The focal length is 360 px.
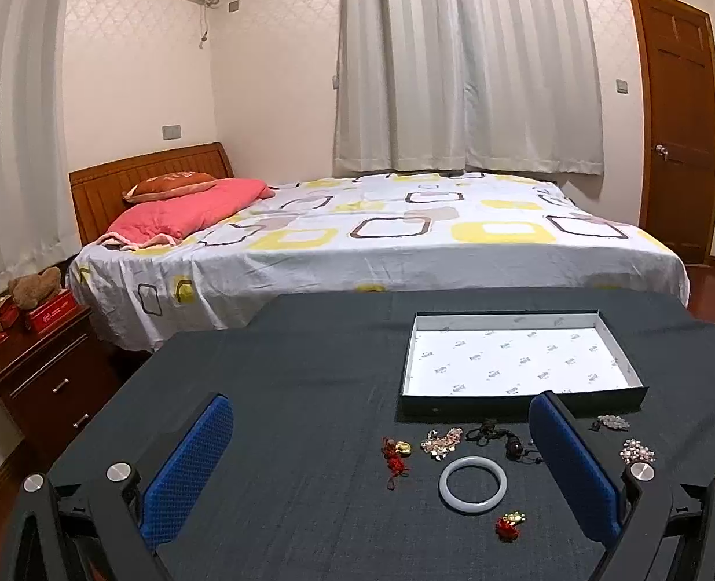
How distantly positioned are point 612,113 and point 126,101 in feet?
9.379

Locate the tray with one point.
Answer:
(520, 407)

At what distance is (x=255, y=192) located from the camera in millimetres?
1733

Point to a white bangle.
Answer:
(473,485)

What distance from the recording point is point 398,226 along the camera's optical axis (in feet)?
3.318

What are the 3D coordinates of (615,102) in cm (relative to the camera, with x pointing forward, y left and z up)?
(159.0, -160.8, 121.2)

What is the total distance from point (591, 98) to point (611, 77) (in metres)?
0.264

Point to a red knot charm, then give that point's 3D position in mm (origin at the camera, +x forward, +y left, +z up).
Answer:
[396, 456], at (356, -40, -180)

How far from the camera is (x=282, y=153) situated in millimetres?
2239

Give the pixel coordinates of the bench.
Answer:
(293, 559)

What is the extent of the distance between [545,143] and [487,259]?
1511 mm

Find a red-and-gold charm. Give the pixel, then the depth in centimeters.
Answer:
(507, 526), 25.2 centimeters

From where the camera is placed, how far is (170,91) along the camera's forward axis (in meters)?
1.737

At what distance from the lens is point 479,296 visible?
0.726m

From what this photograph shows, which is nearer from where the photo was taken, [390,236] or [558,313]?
[558,313]

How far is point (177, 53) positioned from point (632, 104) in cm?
294.8

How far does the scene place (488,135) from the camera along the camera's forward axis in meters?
1.838

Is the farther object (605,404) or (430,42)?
(430,42)

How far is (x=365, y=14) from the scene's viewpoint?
1.694 meters

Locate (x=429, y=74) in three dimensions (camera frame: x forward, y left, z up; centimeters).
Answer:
(177.6, -40.1, 126.1)

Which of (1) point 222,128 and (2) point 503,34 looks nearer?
(2) point 503,34

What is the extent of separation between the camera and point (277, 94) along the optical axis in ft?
6.809
